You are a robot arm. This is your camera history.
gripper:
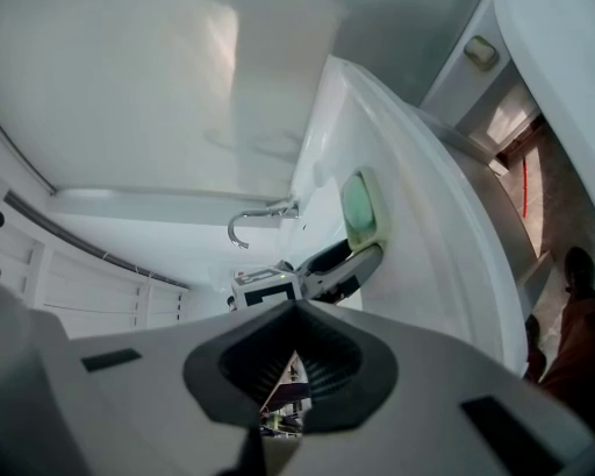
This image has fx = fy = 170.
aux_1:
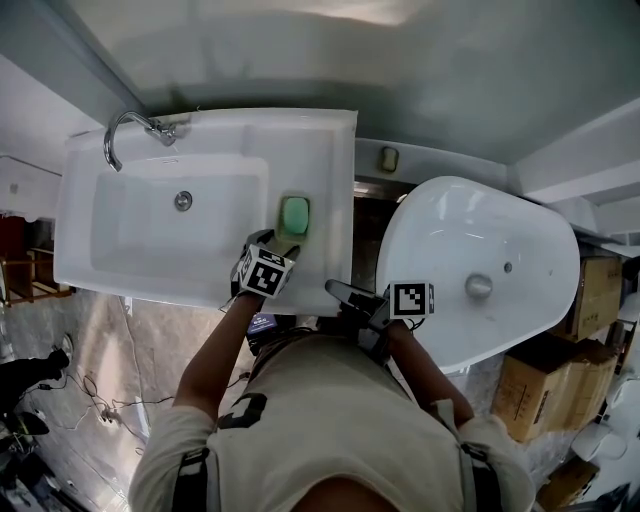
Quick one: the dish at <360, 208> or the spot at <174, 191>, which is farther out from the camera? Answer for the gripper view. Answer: the spot at <174, 191>
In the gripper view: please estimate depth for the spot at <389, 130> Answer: 182 millimeters
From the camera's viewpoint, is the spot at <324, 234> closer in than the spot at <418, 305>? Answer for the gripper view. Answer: no
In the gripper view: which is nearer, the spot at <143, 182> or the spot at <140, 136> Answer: the spot at <140, 136>
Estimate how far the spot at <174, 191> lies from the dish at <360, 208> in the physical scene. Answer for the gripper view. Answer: 934 millimeters
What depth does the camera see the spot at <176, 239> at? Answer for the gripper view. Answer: 1000 millimeters
